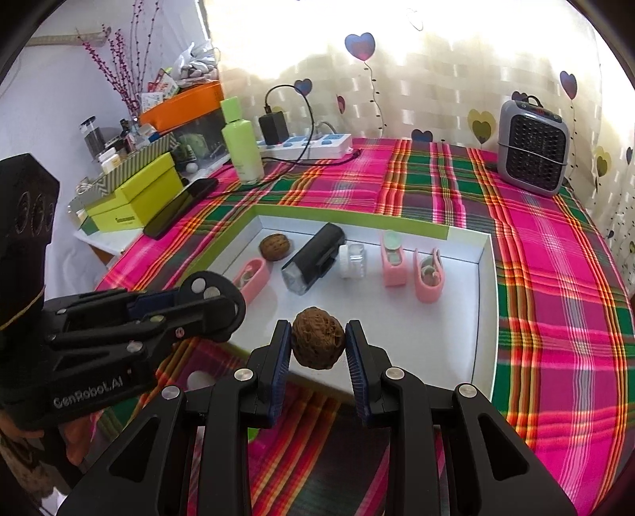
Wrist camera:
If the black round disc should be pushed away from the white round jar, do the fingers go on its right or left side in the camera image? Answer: right
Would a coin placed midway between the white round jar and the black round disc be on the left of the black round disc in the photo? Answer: no
